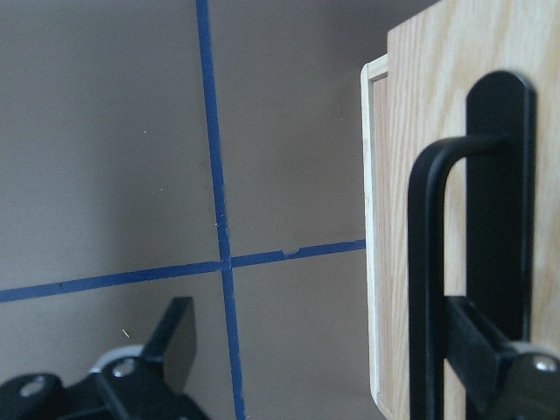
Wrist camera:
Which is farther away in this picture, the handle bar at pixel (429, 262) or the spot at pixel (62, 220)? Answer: the spot at pixel (62, 220)
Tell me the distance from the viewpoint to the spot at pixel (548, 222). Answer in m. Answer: 0.146 metres
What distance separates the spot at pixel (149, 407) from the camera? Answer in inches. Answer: 3.2 inches
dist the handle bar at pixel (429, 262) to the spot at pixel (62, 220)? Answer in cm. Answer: 29.5 centimetres
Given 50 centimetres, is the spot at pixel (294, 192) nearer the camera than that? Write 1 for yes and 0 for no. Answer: 1
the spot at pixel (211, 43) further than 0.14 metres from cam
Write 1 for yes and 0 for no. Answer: 1
